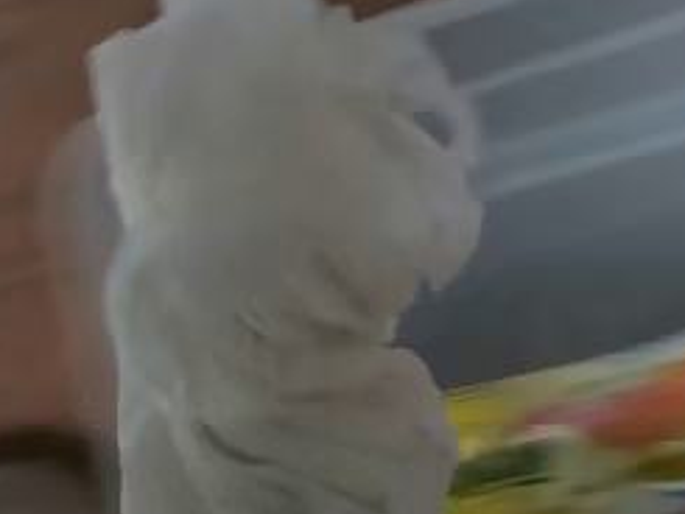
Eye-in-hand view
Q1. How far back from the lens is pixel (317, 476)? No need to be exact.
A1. 4 inches

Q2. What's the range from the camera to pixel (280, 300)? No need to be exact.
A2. 4 inches

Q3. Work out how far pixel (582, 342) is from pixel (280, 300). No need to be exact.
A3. 7 inches

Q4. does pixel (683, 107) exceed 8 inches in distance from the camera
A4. yes

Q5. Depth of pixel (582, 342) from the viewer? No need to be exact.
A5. 11 inches

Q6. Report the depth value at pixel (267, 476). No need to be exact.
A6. 4 inches

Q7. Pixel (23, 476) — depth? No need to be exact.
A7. 11 inches

